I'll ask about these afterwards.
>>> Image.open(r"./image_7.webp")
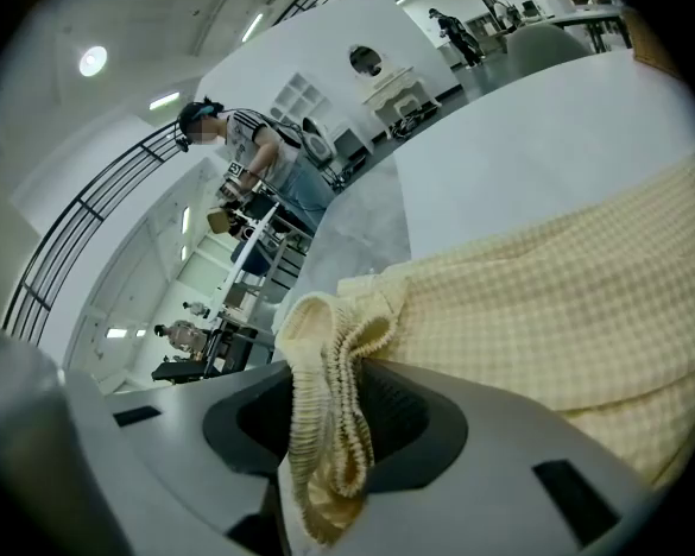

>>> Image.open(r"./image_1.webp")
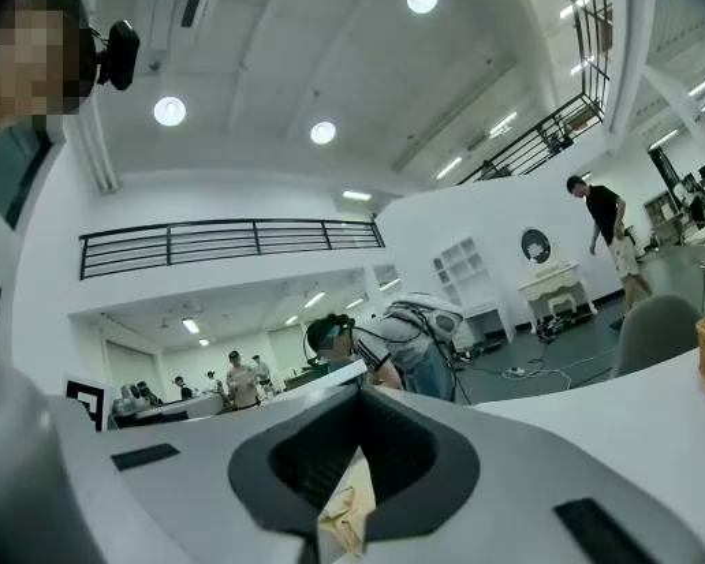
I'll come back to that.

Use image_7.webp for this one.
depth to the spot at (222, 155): 282 centimeters
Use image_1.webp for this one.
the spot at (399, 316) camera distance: 110 centimeters
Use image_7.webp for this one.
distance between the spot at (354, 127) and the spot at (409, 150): 323 centimeters
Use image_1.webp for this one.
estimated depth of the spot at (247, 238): 351 centimeters
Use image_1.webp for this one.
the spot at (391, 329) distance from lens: 106 centimeters
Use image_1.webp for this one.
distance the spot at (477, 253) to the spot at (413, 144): 472 centimeters
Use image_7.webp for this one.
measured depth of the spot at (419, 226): 18 centimeters
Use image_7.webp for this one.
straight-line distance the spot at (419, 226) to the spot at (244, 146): 101 centimeters
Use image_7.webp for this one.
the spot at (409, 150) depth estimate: 28 centimeters
